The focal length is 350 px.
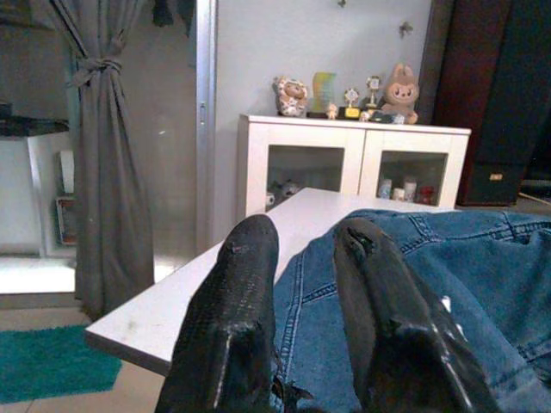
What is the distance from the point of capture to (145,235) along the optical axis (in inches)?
52.28

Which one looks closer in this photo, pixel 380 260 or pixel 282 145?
pixel 380 260

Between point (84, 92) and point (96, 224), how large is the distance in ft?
1.51

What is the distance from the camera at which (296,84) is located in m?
1.35

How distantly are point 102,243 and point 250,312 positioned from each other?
1.40m

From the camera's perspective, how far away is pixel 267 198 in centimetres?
111.9

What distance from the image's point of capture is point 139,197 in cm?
129.4

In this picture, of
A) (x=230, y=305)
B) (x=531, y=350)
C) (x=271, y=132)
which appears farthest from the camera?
(x=271, y=132)

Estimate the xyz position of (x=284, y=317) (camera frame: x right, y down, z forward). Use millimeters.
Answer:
(8, 97, 304)

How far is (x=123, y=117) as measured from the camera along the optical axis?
47.47 inches

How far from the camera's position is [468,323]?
243mm

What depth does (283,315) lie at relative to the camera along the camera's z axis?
0.31 metres

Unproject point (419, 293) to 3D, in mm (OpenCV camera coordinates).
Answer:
(27, 17, 66)

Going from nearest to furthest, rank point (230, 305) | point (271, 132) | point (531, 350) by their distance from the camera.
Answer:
point (230, 305) < point (531, 350) < point (271, 132)

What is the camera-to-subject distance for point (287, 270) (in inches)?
14.87

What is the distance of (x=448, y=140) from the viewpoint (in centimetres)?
114.3

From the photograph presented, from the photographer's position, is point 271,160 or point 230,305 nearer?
point 230,305

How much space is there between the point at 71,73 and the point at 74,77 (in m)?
0.27

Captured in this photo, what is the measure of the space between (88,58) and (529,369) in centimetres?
134.4

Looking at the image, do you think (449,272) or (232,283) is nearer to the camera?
(232,283)

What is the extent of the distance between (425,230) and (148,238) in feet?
3.93

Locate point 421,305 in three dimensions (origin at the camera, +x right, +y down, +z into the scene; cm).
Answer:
(2.7, 1.8, 6.4)

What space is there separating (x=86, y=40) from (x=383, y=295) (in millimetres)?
1356
